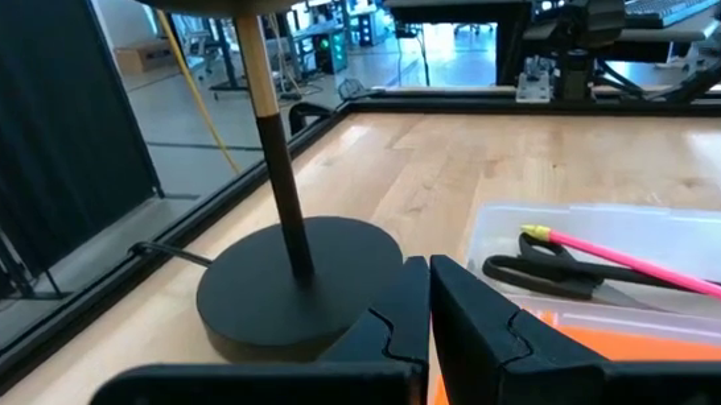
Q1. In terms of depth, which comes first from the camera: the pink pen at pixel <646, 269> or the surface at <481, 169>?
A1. pink pen at pixel <646, 269>

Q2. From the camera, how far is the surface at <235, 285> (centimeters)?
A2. 32.1

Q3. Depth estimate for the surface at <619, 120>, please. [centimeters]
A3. 59.6

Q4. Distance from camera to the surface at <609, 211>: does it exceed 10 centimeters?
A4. Yes.

